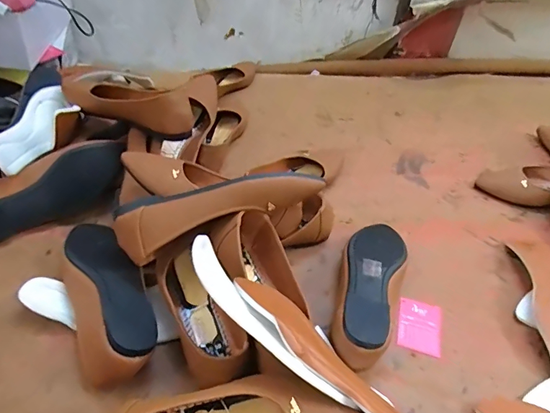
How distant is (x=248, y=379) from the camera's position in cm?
40.6

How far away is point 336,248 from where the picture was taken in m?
0.616

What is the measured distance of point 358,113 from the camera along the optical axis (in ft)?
3.106

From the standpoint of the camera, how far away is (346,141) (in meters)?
0.841

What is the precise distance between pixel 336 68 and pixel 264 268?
724mm

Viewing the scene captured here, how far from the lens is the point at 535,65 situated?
3.676 ft

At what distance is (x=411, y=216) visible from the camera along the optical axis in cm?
70.0

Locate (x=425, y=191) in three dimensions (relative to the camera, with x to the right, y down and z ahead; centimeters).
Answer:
(27.4, -2.7, 75.8)

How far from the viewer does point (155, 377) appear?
0.443 m

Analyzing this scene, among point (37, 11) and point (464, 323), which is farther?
point (37, 11)

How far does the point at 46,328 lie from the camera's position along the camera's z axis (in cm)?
49.1

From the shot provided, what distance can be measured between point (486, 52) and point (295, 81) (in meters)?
0.530

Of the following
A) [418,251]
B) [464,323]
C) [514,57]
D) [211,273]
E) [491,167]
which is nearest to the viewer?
[211,273]

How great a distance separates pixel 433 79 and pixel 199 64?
0.592m

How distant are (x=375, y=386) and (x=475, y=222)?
362 millimetres

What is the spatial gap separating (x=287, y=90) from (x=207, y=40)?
8.75 inches

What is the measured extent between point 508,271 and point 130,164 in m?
0.555

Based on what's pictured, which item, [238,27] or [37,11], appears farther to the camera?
[238,27]

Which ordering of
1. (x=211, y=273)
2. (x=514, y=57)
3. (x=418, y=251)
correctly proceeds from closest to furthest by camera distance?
(x=211, y=273)
(x=418, y=251)
(x=514, y=57)

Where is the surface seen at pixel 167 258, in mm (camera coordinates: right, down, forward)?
(-130, 63, 505)

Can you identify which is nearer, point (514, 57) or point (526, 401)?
point (526, 401)

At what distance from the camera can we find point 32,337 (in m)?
0.482

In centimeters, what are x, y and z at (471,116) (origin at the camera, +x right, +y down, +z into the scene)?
(44.0, -20.1, 93.4)
